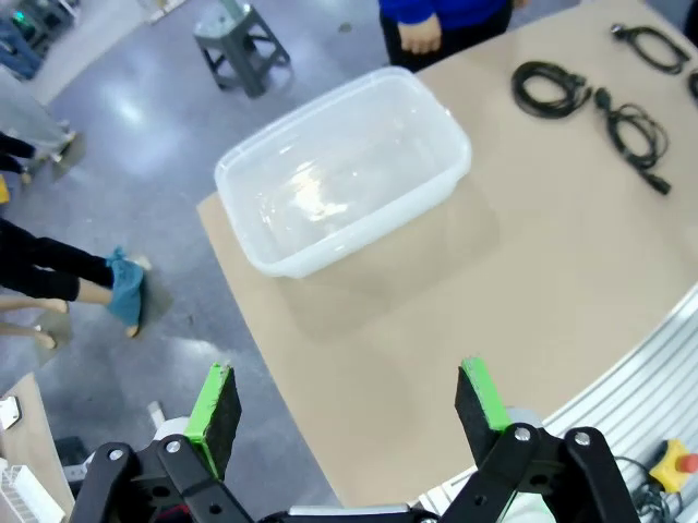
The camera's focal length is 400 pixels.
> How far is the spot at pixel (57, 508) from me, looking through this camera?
72.6cm.
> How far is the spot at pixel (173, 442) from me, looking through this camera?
9.3cm.
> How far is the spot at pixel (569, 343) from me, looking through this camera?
49.7cm.
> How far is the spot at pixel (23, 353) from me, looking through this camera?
181.5cm.
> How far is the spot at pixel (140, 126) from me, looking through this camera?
203.2cm.
